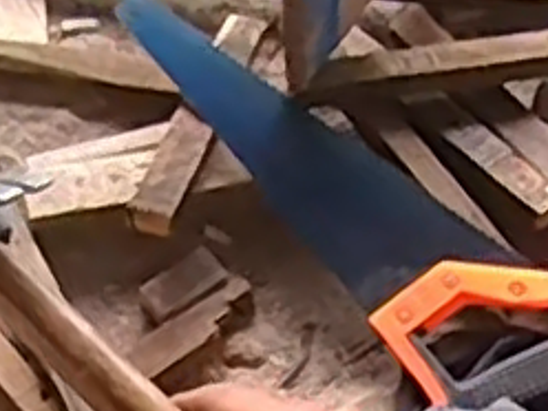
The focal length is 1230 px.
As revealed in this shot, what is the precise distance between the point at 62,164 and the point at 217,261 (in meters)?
0.137

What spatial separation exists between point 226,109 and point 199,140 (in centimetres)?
2.9

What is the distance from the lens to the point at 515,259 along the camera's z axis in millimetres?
834

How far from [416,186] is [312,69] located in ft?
0.361

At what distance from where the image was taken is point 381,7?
3.255ft

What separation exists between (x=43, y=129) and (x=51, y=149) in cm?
1.7

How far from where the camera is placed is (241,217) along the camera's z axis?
907 mm

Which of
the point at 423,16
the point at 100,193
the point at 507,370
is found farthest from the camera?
the point at 423,16

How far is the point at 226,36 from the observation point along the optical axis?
0.961 meters

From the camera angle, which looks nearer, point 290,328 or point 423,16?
point 290,328

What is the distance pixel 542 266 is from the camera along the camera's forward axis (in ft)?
2.741

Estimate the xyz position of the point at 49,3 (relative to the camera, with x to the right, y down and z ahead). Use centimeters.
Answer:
(-18.8, -16.9, 101.8)

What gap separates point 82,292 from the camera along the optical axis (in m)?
0.866

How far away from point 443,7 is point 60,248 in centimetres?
36.3

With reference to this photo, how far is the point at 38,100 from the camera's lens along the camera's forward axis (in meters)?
0.954

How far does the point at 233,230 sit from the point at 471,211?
0.571ft

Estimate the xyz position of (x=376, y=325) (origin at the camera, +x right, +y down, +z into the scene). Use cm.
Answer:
(6.8, 7.9, 82.2)

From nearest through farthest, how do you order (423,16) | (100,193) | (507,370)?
(507,370), (100,193), (423,16)

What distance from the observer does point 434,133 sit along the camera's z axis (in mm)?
895

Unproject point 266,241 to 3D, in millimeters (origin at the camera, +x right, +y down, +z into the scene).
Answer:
(-6, 27, 902)

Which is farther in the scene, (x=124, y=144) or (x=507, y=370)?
(x=124, y=144)

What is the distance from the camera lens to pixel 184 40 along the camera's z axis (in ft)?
2.935
